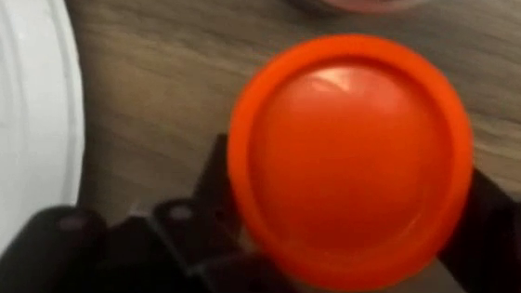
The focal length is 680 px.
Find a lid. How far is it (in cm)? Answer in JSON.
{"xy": [351, 138], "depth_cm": 15.1}
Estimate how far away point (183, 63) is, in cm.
20.8
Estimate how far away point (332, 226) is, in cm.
15.1
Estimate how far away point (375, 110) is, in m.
0.150
